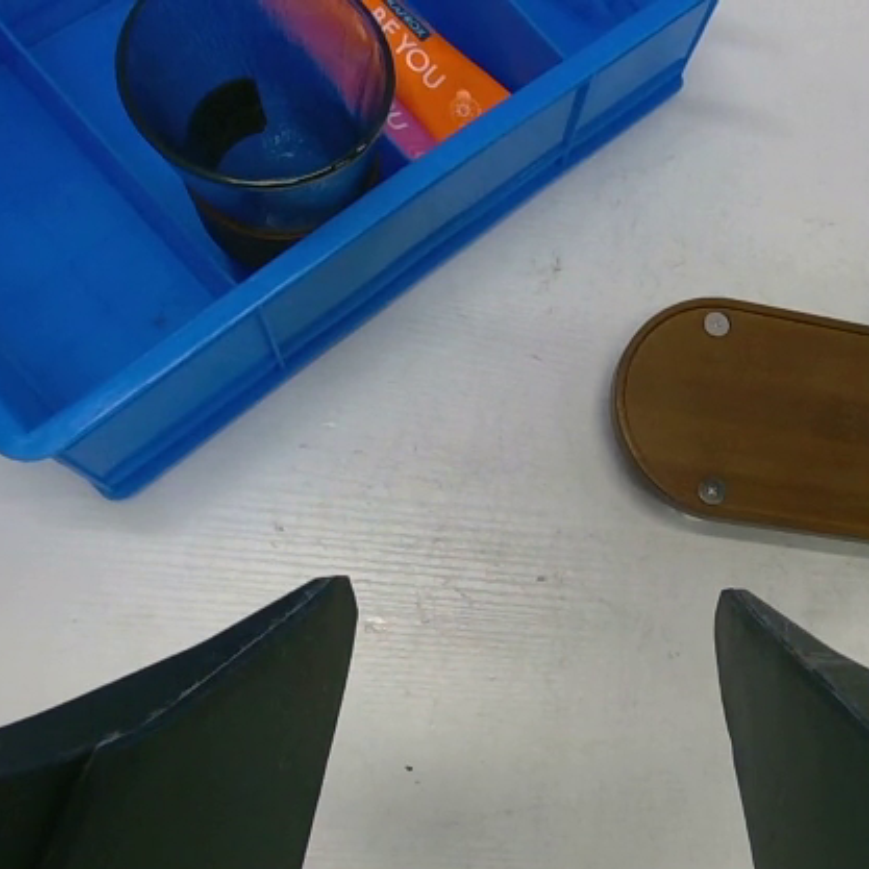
<question>quick check: the blue bin @ 73,311 left or right of the tool tip</question>
<answer>left</answer>
<question>Q: lateral offset of the orange toothpaste @ 444,88 from the end effector's fingertips. (Unit: mm)</question>
<answer>50 millimeters left</answer>
